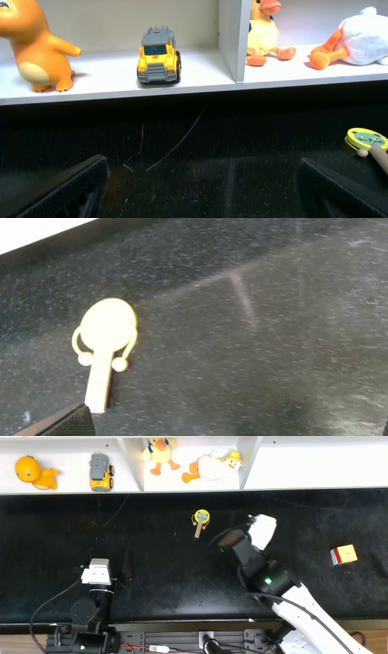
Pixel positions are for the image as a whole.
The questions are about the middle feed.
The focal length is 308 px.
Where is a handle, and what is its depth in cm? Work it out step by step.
Pixel: (98, 392)
Endpoints: (93, 413), (103, 351)
Size in pixels = √((103 − 93)² + (413 − 351)²) = 63 px
Actual size ≈ 5.2 cm
Distance = focal length × actual size ÷ size in pixels = 308 × 5.2 ÷ 63 = 25.4 cm
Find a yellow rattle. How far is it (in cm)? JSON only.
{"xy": [105, 345], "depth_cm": 27.3}
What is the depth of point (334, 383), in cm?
24.6
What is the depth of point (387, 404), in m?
0.236
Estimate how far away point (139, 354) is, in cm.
27.9
